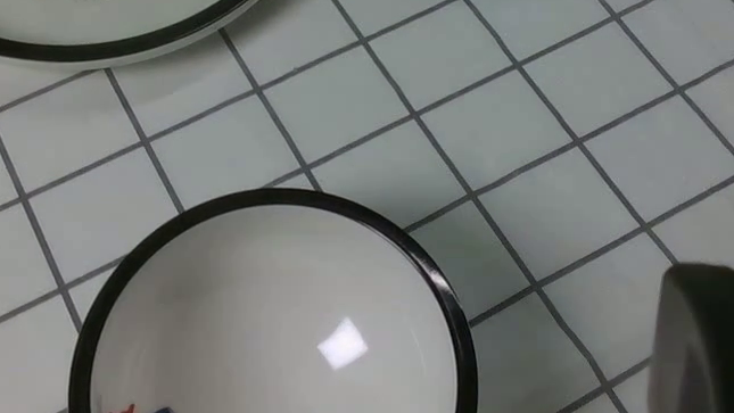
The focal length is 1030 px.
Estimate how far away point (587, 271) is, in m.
0.36
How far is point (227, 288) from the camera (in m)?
0.33
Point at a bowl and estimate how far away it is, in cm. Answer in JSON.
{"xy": [273, 353], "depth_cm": 33.4}
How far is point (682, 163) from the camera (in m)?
0.39
